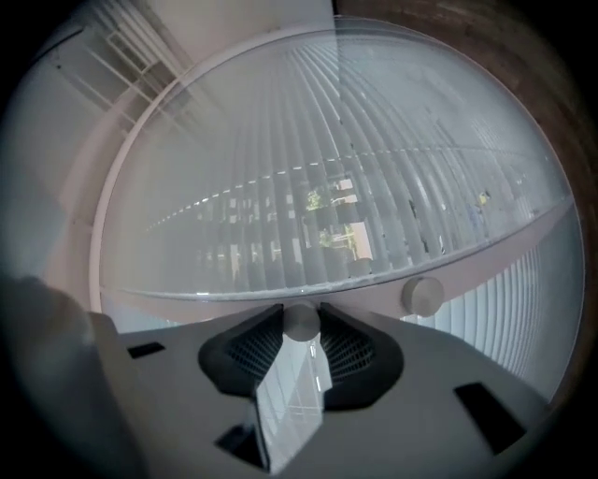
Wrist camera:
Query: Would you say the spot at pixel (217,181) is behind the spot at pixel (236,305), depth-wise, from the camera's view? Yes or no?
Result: Yes.
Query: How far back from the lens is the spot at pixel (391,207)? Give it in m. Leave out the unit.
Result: 0.138
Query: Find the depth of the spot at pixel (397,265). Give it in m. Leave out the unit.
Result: 0.120
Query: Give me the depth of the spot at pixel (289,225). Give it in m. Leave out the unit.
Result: 0.160
